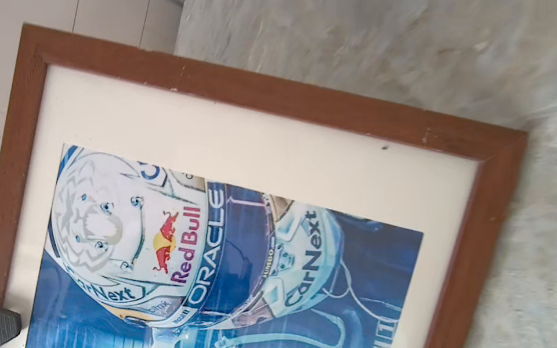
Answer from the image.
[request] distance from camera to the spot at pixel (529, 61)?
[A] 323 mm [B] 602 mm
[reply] [A] 323 mm
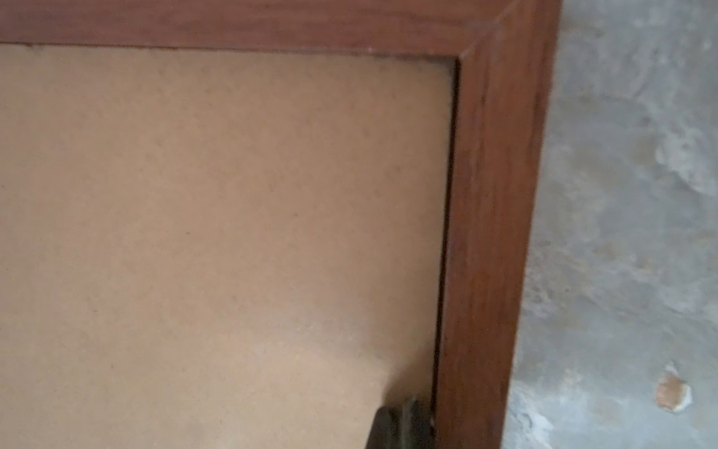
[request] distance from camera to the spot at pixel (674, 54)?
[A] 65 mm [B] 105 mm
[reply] [A] 65 mm
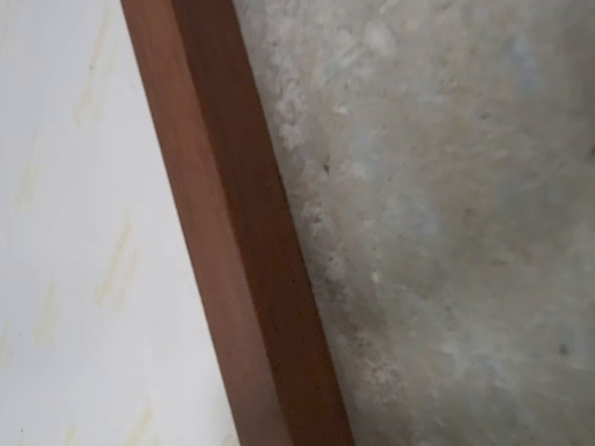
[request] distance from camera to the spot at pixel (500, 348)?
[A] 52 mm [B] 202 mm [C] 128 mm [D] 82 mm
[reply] [D] 82 mm
